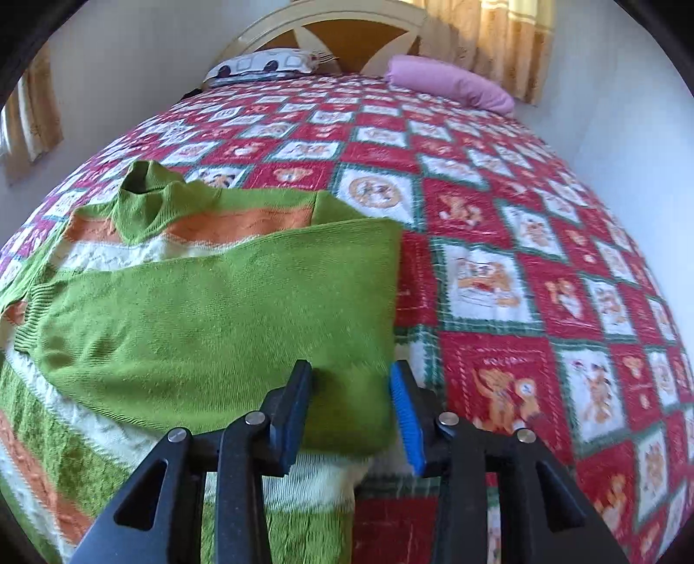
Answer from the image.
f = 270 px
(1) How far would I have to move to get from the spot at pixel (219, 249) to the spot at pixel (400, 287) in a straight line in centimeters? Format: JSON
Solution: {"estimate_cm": 12.6}
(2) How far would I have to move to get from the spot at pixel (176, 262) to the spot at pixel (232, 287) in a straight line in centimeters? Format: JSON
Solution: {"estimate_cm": 5.7}
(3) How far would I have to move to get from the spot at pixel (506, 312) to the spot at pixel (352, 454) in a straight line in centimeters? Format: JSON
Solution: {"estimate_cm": 13.9}
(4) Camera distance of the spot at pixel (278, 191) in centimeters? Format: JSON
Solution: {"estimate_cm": 21.0}
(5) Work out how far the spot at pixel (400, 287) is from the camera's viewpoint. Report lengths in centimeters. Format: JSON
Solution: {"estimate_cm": 16.9}
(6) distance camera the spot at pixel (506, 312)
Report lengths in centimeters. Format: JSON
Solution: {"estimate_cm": 16.2}
